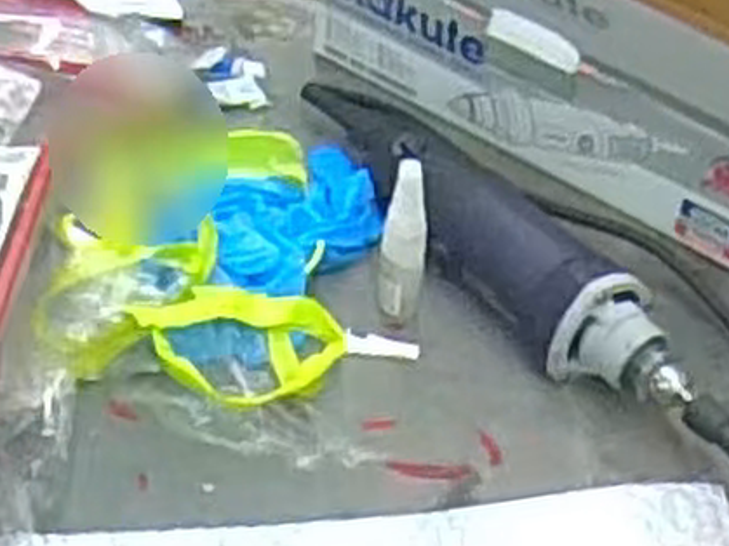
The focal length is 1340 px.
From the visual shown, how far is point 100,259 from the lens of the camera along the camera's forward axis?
658 millimetres

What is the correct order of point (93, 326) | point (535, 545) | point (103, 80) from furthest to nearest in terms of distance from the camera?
1. point (103, 80)
2. point (93, 326)
3. point (535, 545)

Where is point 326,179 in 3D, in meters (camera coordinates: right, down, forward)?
(-0.022, -0.053, 0.769)

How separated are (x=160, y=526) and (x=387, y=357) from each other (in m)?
0.16

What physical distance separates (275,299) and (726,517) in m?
0.24

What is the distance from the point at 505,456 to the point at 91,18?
1.354 ft

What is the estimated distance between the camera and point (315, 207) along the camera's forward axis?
715mm

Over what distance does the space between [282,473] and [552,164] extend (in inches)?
11.22

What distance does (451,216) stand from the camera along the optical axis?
71.7 cm

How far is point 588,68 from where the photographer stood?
2.425ft

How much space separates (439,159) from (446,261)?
2.20 inches

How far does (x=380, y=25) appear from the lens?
829mm

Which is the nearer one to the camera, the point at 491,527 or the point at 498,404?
the point at 491,527

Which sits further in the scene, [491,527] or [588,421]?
[588,421]

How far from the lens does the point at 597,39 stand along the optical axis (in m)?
0.71

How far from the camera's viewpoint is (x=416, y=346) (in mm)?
684

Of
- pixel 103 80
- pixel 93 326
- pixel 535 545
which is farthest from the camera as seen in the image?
pixel 103 80

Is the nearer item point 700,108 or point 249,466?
point 249,466

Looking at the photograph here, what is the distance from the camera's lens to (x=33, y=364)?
64.0 centimetres

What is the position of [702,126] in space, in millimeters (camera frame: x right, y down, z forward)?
(179, -78, 707)

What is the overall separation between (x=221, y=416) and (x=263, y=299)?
0.222 feet

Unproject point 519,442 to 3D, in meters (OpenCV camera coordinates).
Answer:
(0.075, 0.083, 0.650)

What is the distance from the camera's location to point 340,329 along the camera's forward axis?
0.68 meters
